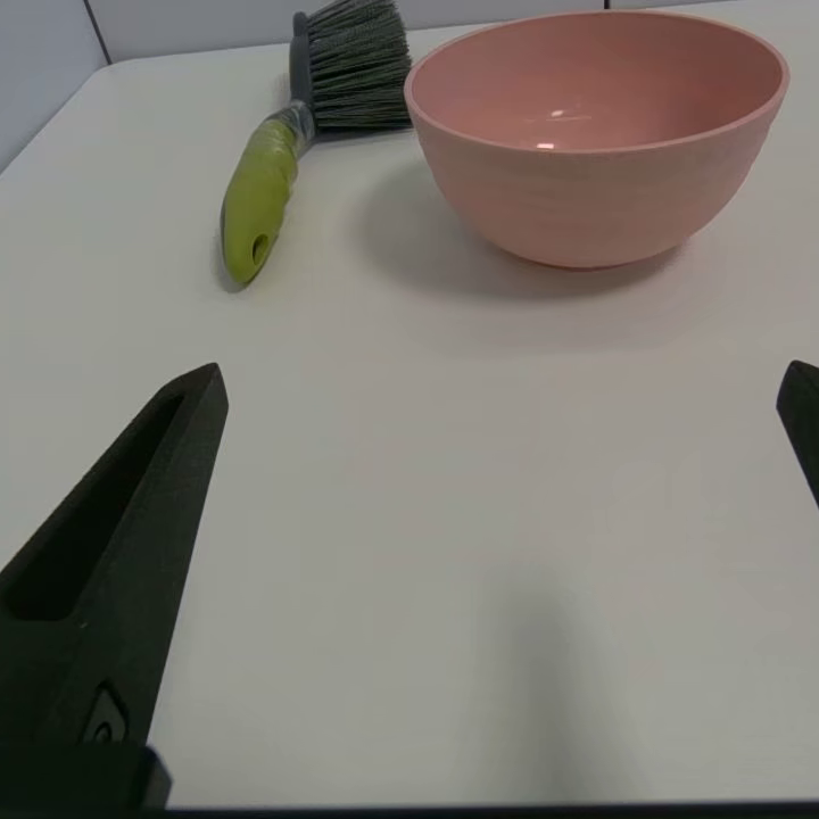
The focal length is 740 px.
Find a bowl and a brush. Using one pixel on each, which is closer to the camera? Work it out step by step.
Bowl: pixel (595, 112), depth ≈ 35.6 cm
Brush: pixel (347, 47), depth ≈ 43.6 cm
Compare the depths: 35.6 < 43.6
Closer: bowl
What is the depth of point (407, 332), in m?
0.299
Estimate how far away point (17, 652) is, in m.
0.069
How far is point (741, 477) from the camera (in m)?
0.229
